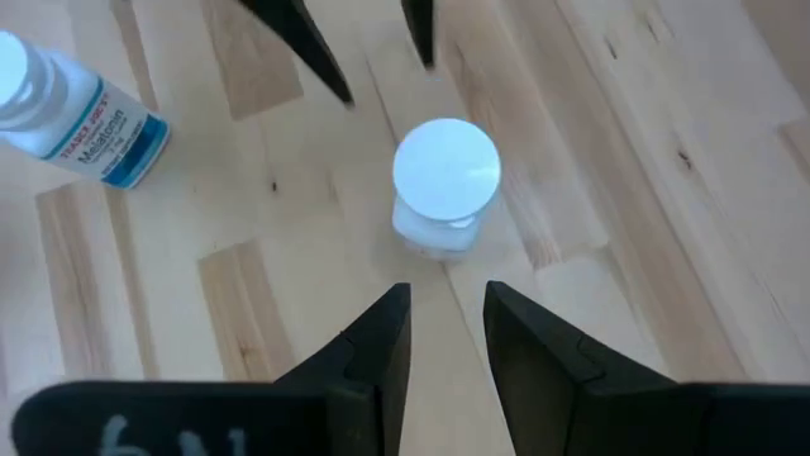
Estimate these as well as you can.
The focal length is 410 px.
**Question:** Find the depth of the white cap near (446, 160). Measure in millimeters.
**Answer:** 149 mm.

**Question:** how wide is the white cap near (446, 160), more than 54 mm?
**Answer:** No.

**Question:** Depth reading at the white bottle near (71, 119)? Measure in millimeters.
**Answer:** 189 mm.

